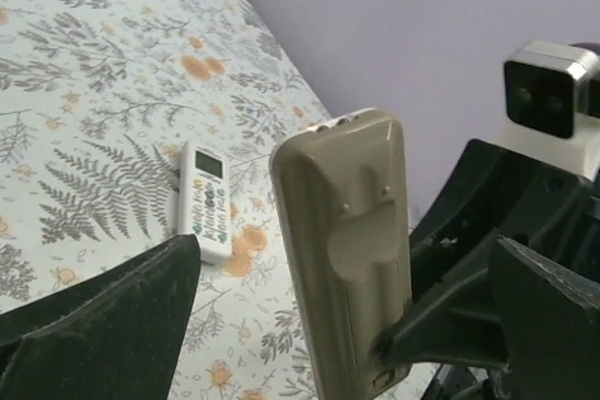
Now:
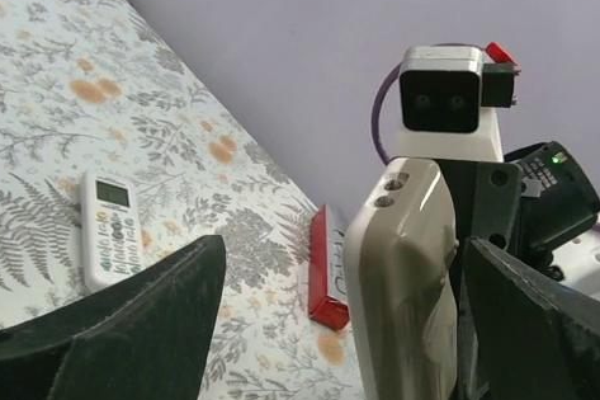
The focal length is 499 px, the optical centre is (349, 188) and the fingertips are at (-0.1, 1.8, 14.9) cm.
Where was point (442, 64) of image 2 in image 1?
[544, 60]
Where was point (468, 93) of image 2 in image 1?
[565, 96]
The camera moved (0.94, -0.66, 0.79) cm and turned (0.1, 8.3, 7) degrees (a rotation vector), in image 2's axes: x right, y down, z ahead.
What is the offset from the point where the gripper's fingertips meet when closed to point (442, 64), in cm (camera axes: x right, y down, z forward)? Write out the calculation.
Match in image 1: (544, 60)
Lens distortion: too large to triangulate
Depth by eye ≈ 24.8 cm
Right of the camera = (x − centre x) × depth / focal length = (442 − 349) × 24.8 / 499 = 4.6 cm
Down from the camera = (y − centre y) × depth / focal length = (64 − 188) × 24.8 / 499 = -6.2 cm
From the fingertips = (right, down, depth) − fingertips = (4.6, -6.2, 24.8) − (-0.1, 1.8, 14.9) = (4.7, -8.0, 9.9) cm
Would closing now pinch that exact spot? no
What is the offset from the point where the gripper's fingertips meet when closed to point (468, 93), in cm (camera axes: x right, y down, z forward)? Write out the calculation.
Match in image 1: (565, 96)
Lens distortion: too large to triangulate
Depth by eye ≈ 25.2 cm
Right of the camera = (x − centre x) × depth / focal length = (468 − 349) × 25.2 / 499 = 6.0 cm
Down from the camera = (y − centre y) × depth / focal length = (93 − 188) × 25.2 / 499 = -4.8 cm
From the fingertips = (right, down, depth) − fingertips = (6.0, -4.8, 25.2) − (-0.1, 1.8, 14.9) = (6.1, -6.6, 10.3) cm
Would closing now pinch that exact spot? no
